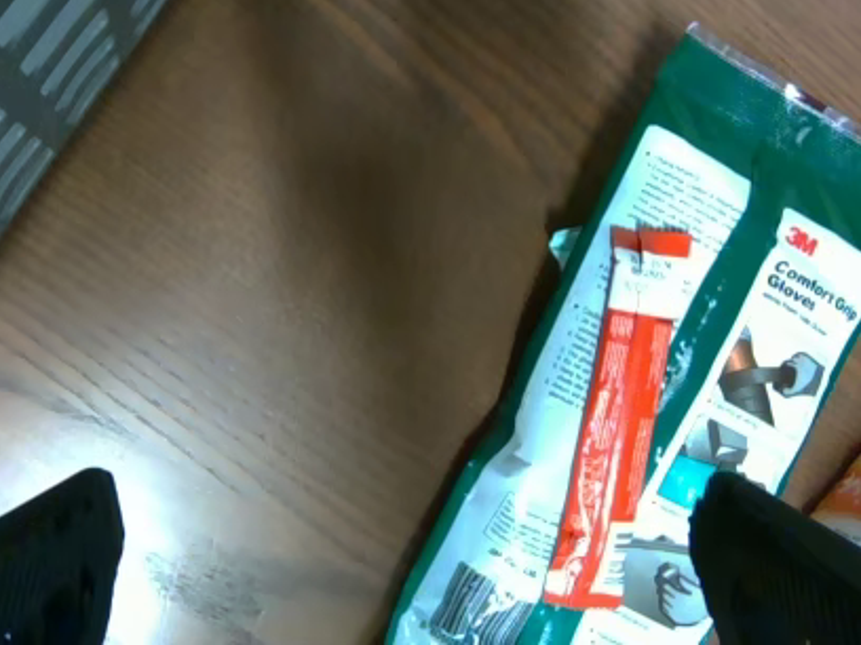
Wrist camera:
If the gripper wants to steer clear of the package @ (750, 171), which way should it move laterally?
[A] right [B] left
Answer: B
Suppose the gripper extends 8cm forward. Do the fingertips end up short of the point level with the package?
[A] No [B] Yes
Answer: B
